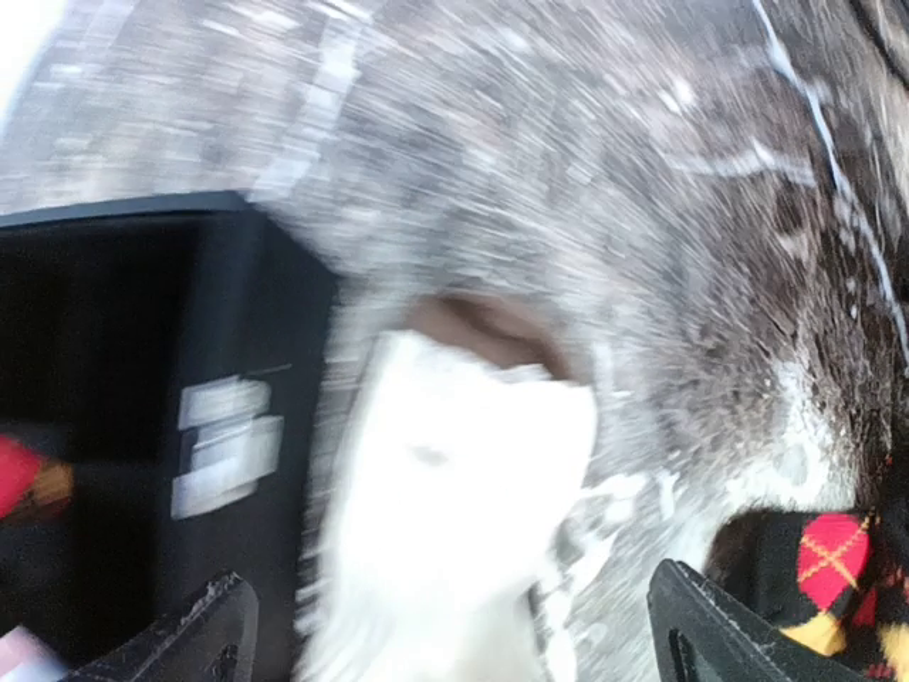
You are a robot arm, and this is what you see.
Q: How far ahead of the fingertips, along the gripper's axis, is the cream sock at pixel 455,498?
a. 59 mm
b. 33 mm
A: a
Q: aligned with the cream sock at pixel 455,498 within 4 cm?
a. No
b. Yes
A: b
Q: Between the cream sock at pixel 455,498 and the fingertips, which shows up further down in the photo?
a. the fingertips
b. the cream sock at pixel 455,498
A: a
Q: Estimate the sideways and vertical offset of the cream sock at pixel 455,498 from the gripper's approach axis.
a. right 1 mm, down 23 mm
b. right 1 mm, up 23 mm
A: a
